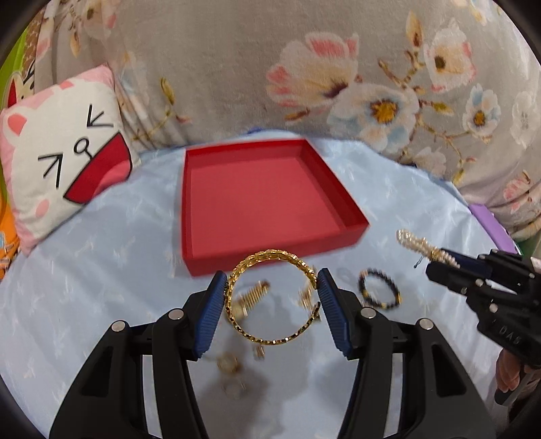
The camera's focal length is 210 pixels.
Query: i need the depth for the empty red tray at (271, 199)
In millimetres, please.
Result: The camera is 347 millimetres from the empty red tray at (271, 199).
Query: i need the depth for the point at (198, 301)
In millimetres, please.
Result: The camera is 90 millimetres from the point at (198, 301).
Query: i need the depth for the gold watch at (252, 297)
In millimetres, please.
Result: The camera is 226 millimetres from the gold watch at (252, 297).
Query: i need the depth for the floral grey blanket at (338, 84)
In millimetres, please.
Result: The camera is 338 millimetres from the floral grey blanket at (338, 84).
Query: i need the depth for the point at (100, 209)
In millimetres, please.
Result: The camera is 306 millimetres from the point at (100, 209).
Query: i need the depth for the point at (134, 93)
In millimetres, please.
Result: The camera is 352 millimetres from the point at (134, 93).
